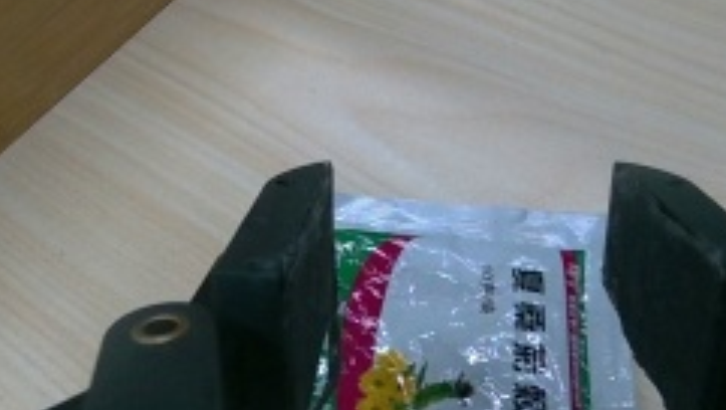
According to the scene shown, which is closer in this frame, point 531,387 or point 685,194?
point 685,194

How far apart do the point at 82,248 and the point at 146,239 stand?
0.056 ft

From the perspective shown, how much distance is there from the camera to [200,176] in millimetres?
187

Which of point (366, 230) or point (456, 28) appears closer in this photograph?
point (366, 230)

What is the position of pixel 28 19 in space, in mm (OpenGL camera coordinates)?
(-93, 52, -188)

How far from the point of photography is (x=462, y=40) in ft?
0.66

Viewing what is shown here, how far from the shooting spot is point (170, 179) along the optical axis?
0.19 m

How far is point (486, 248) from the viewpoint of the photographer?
15.6 centimetres

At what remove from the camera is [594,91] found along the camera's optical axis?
183 mm

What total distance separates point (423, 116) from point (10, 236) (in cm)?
11.8

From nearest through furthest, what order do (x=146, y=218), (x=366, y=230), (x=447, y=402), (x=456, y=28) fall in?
(x=447, y=402)
(x=366, y=230)
(x=146, y=218)
(x=456, y=28)

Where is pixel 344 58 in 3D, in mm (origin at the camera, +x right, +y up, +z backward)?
(-5, 46, -203)

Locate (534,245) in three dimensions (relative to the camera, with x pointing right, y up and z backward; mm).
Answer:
(42, -10, -157)

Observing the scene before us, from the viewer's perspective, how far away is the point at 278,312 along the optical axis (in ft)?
0.23

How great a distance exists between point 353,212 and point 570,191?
0.06m

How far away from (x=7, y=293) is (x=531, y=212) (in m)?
0.14

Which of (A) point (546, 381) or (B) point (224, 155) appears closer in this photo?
(A) point (546, 381)

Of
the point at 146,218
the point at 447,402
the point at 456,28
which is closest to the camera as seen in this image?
the point at 447,402

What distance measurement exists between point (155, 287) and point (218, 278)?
0.11 meters

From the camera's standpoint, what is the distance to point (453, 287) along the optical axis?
0.15 meters

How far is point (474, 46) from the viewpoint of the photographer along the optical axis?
7.80 inches

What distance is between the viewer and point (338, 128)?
18.9 centimetres

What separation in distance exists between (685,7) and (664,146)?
0.06 m
